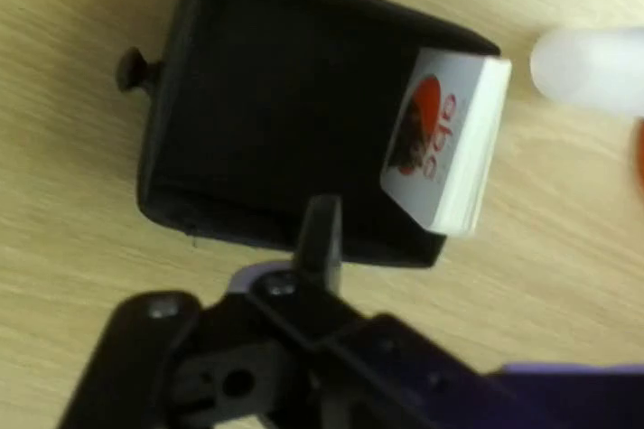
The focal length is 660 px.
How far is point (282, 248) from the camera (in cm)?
35.2
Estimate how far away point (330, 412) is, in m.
0.097
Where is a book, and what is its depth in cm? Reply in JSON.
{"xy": [434, 172], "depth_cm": 34.2}
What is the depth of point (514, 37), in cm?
44.0
